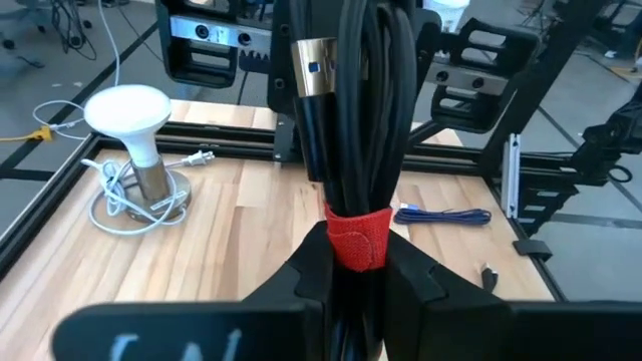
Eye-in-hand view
The z-distance from the camera to the red strap at (358, 238) is eight centimetres.
In this photo, of point (431, 82) and point (510, 277), the one closer to the camera is point (431, 82).
As the crow flies, the red strap at (358, 238) to point (364, 315) is two centimetres.
